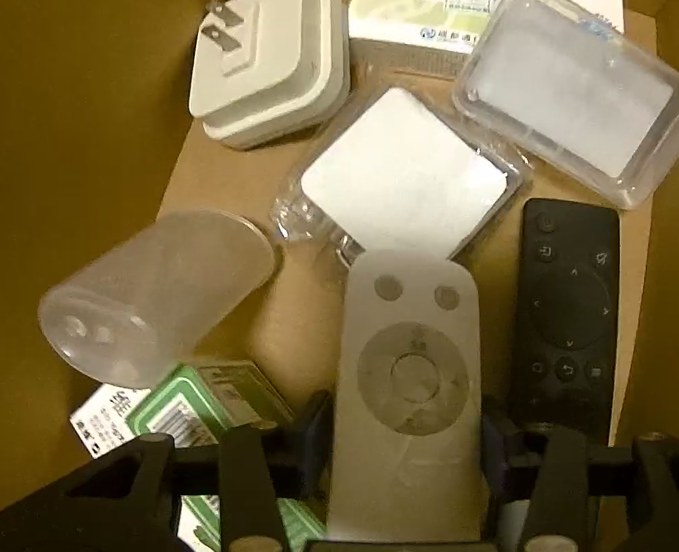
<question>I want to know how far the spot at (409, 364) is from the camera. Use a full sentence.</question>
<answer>The spot at (409, 364) is at a depth of 12.5 cm.</answer>
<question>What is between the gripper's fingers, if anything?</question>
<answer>A pale grey remote control</answer>
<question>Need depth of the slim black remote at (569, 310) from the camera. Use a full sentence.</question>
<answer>From the viewpoint of this photo, the slim black remote at (569, 310) is 16.1 cm away.</answer>
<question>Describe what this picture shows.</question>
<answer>A black gripper reaches into a brown cardboard box containing various small items, such as a plug adapter, a translucent cup, small packages and remote controls.</answer>
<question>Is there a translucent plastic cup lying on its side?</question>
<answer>Yes, on the left.</answer>
